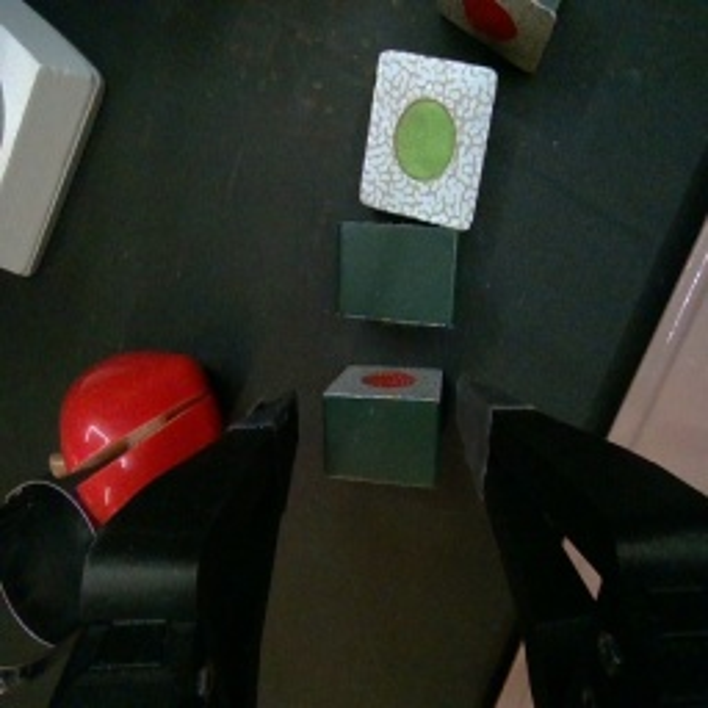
How far is the spot at pixel (380, 532) away from the spot at pixel (225, 134)? [inches] Digits only.
=> 5.7
Next: the spot at pixel (631, 499) or the spot at pixel (313, 488), which is closer to the camera?
=> spot at pixel (631, 499)
The spot at pixel (112, 645) nearer to the lens than the spot at pixel (225, 134)? Yes or no?
=> Yes.
Quick one: depth of the spot at pixel (51, 330)? [inches] Digits only.
=> 8.6
